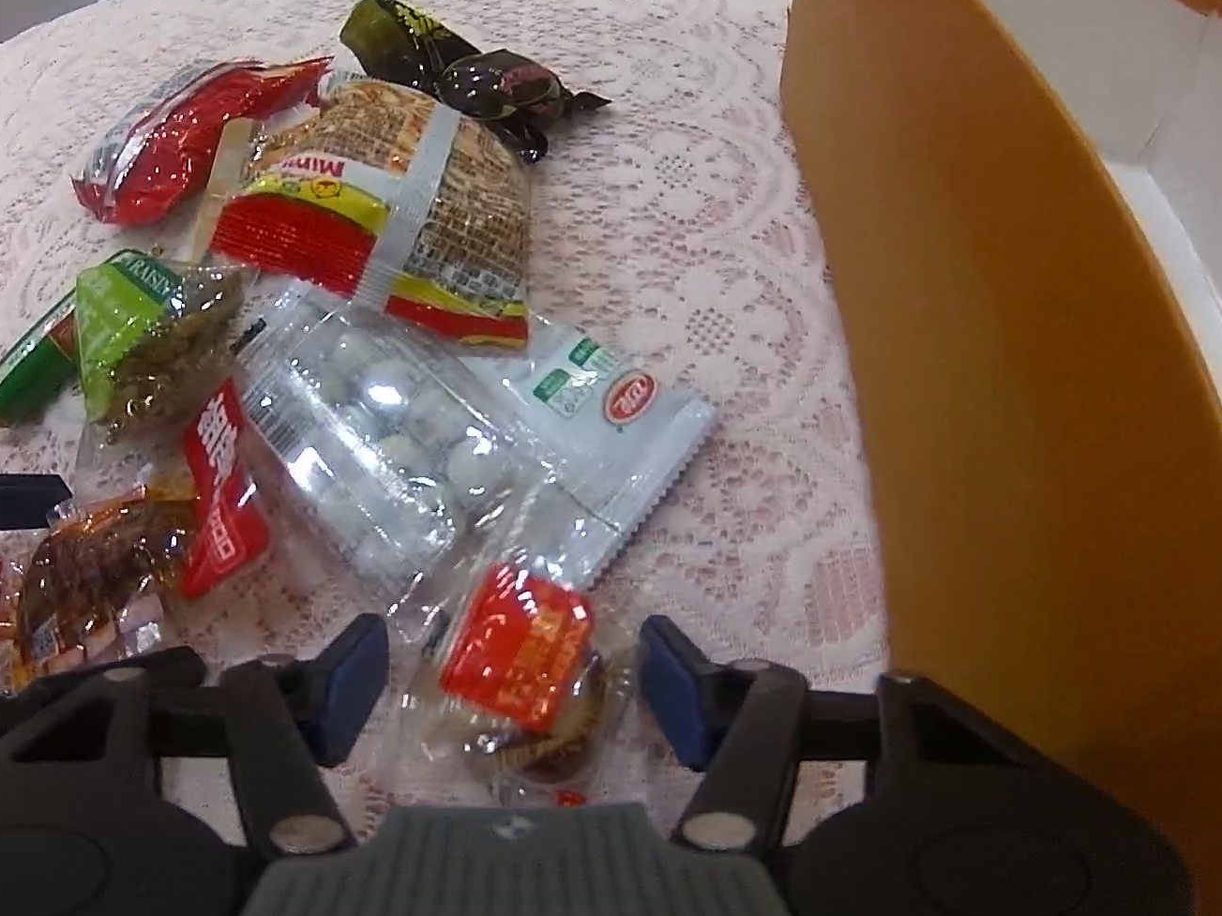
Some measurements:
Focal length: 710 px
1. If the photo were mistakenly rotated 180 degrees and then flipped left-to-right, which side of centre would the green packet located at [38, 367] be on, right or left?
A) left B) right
A
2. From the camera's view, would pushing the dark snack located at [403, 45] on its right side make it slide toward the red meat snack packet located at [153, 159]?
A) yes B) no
A
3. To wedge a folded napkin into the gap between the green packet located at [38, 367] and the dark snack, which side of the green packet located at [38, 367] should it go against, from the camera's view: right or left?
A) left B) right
B
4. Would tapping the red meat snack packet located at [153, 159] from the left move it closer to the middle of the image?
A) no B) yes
B
